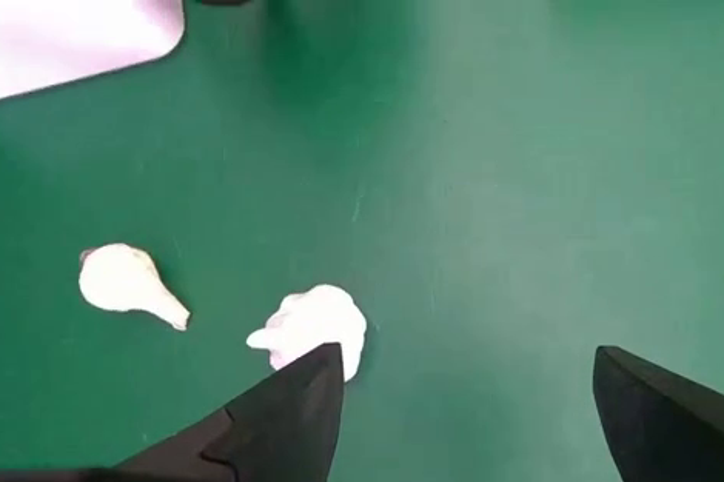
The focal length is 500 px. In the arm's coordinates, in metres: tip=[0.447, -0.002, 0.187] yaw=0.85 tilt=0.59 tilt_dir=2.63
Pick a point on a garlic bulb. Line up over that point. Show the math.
Garlic bulb: at (120, 284)
Going straight down, the gripper lands at: (485, 379)
Offset right in the image ≈ -0.207 m
Offset up in the image ≈ 0.054 m
Image right, in the arm's axes = (cos(yaw), sin(yaw)) = (cos(0.85), sin(0.85)) = (0.660, 0.751)
Image up, in the arm's axes = (-sin(yaw), cos(yaw)) = (-0.751, 0.660)
Move = offset right × image right + offset up × image up = -0.207 × (0.660, 0.751) + 0.054 × (-0.751, 0.660) = (-0.177, -0.120) m
New position = tip + move = (0.447, -0.002) + (-0.177, -0.120) = (0.270, -0.122) m
Distance to move = √((-0.177)² + (-0.120)²) = 0.214 m
Lined up before the move (within 0.02 m)? 0.214 ≥ 0.02, so no
